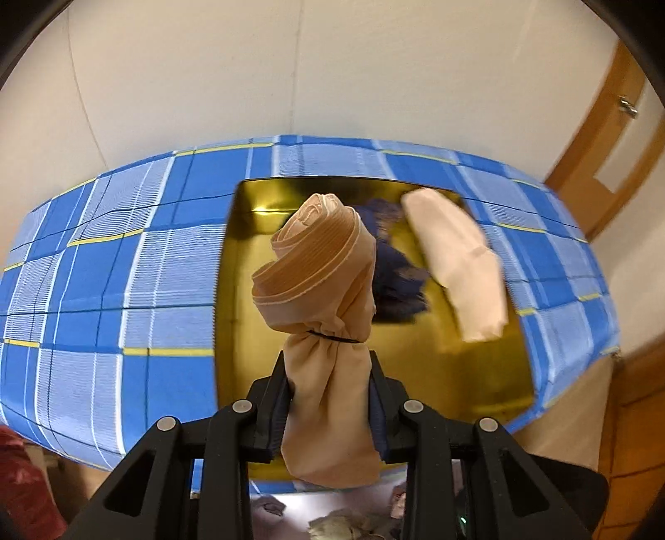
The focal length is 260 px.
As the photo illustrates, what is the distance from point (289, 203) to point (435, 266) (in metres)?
0.191

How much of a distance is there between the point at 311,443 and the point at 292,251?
7.7 cm

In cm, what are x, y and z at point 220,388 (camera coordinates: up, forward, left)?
(-8.7, 19.1, 9.2)

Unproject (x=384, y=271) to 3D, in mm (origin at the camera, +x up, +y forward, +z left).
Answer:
(15, 246, -55)

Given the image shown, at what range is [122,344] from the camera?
0.723 feet

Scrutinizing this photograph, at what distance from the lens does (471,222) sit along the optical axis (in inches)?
10.11

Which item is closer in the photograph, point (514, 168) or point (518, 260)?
point (518, 260)

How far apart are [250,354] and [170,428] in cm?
18.4

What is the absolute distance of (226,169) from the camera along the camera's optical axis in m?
0.354

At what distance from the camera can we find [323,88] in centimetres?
33.4

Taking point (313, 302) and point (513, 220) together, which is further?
point (513, 220)

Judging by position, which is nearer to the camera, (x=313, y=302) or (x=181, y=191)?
(x=313, y=302)

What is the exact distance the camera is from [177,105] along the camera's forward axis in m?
0.295

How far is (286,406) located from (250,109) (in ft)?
1.468

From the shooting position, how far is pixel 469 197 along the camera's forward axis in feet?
1.287

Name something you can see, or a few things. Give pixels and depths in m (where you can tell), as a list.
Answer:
- dark blue cloth (394, 266): 0.248 m
- wooden door (602, 137)
- blue checked cloth (104, 270)
- pale pink rolled cloth (461, 266): 0.239 m
- gold tray (245, 289)

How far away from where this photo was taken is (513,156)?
47.5cm

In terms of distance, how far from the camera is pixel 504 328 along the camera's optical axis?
0.228 m
